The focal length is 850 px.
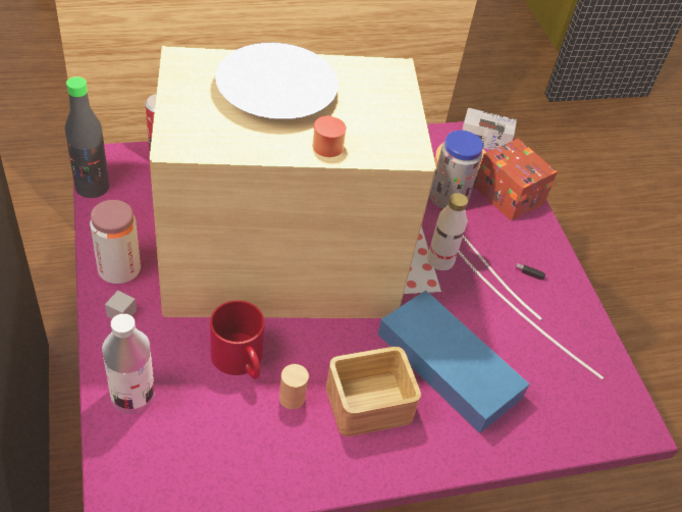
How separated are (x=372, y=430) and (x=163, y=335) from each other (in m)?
0.362

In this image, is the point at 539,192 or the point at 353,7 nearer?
the point at 539,192

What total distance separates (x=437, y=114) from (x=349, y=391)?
40.95 inches

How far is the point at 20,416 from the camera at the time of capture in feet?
5.008

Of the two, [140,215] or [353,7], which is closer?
[140,215]

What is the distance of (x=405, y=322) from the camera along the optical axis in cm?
135.0

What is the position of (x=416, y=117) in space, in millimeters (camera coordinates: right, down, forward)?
(110, -201, 1231)

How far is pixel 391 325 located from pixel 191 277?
1.060ft

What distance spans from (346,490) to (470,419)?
223 millimetres

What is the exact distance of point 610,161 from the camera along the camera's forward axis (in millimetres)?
2732

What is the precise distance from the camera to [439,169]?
1538 mm

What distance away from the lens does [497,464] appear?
49.10 inches

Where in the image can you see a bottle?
[128,366]

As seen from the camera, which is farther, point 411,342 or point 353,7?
point 353,7

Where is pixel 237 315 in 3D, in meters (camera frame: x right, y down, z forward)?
(-0.161, 0.093, 1.315)

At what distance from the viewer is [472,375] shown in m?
1.296

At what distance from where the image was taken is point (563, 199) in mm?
2587

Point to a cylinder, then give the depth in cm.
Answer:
(294, 387), 122.6 cm

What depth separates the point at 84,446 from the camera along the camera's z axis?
3.926 ft

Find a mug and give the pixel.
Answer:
(237, 327)
